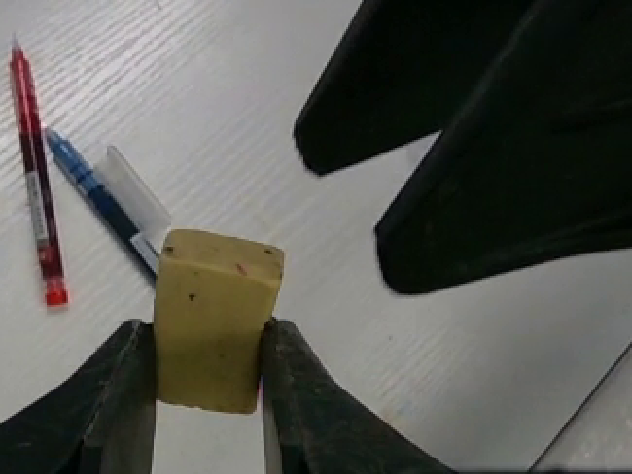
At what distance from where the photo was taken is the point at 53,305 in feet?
1.020

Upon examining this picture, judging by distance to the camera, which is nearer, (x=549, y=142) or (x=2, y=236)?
(x=549, y=142)

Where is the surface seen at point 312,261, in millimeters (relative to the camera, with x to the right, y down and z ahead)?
(-2, 11, 358)

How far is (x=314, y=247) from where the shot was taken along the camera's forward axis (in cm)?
36.0

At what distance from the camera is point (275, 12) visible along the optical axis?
37.7 centimetres

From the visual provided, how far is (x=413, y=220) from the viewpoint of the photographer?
11.7cm

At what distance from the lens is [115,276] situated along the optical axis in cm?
32.6

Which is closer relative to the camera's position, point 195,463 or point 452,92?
point 452,92

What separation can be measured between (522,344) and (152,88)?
0.717ft

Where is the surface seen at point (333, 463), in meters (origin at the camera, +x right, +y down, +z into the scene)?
(0.002, 0.023, 0.078)

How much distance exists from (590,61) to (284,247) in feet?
0.827

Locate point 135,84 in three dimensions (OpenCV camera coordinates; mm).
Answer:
(-83, -70, 346)

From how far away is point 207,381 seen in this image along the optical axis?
139mm

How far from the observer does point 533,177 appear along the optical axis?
0.118 metres

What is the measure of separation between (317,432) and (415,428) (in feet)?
0.927

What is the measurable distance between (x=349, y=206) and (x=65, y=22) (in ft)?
0.518

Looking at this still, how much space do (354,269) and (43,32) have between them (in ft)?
0.592

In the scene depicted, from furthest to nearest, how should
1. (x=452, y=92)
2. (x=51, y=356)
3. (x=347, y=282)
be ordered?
(x=347, y=282) > (x=51, y=356) > (x=452, y=92)

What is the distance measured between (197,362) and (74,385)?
0.037m

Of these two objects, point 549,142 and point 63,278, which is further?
point 63,278

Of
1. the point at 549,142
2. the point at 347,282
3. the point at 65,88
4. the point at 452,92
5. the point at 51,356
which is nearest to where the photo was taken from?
the point at 549,142

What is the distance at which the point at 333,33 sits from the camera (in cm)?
38.5

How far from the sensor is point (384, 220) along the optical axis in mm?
121
